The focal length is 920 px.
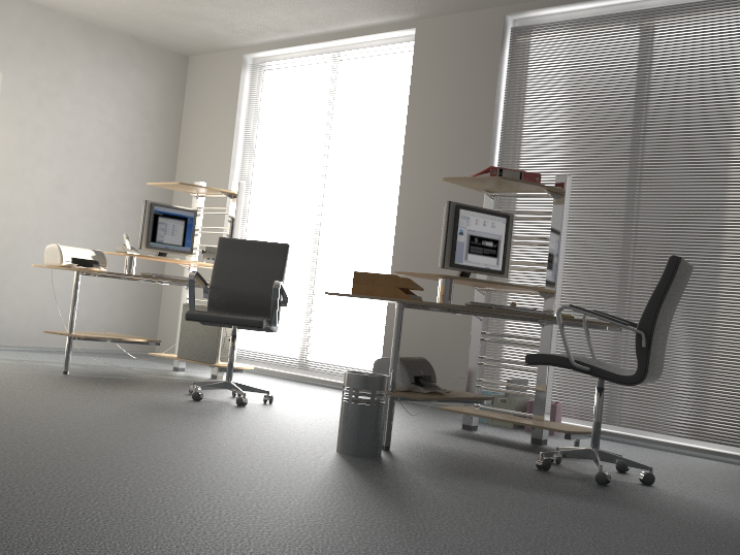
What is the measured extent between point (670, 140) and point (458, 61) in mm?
1768

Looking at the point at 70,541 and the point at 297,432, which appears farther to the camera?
the point at 297,432

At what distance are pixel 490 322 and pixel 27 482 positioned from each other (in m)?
4.30

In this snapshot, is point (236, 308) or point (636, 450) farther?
point (236, 308)

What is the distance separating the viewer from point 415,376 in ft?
15.1

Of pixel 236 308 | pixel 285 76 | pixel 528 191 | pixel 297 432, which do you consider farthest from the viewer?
pixel 285 76

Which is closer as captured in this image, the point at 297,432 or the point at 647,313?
the point at 647,313

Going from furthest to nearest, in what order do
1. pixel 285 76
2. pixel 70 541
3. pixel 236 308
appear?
pixel 285 76
pixel 236 308
pixel 70 541

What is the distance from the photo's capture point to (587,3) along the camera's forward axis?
252 inches

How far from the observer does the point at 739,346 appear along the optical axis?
5.61 meters

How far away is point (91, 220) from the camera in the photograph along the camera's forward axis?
8.25 meters

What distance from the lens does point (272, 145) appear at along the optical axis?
842cm

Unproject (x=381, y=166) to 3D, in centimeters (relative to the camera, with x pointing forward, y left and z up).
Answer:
(759, -9, 92)

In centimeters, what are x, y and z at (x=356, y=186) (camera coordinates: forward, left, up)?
(774, 12, 77)

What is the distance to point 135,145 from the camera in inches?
338

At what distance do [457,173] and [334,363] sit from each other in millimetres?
1957

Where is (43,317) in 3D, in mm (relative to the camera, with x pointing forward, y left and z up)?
(7938, 2883, -353)

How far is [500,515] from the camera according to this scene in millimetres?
3245

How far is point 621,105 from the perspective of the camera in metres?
6.20

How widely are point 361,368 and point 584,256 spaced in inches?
81.4

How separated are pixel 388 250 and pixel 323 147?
1.15 m

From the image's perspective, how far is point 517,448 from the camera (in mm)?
5073

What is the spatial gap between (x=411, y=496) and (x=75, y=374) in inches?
141
